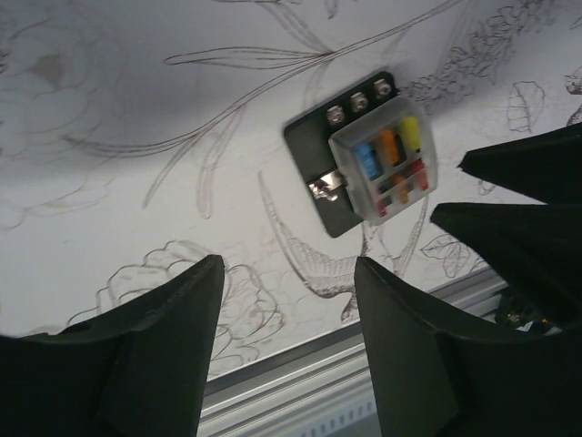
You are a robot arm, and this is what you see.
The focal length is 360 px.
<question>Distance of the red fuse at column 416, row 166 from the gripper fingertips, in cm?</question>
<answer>10.5</answer>
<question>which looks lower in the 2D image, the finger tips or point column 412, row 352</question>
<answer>point column 412, row 352</answer>
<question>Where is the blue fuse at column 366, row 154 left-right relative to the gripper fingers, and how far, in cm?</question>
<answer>right 4.6</answer>
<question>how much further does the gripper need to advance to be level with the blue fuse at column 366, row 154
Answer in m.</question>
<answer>0.064</answer>
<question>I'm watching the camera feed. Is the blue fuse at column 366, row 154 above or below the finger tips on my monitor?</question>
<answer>above</answer>
